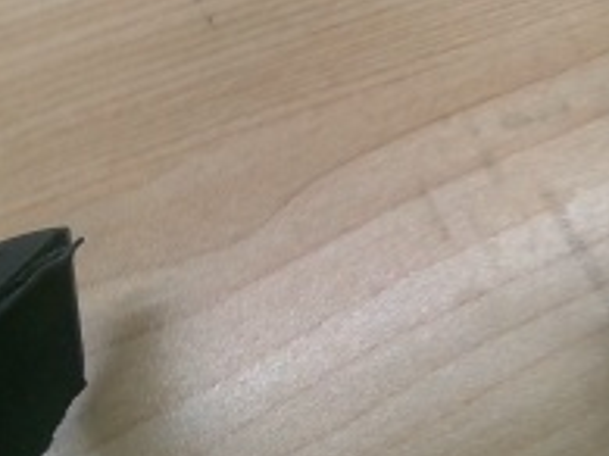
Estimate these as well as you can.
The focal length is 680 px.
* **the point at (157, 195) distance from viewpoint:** 11.7 centimetres.
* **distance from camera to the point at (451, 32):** 12.7 centimetres.
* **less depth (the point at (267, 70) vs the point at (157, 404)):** The point at (157, 404).
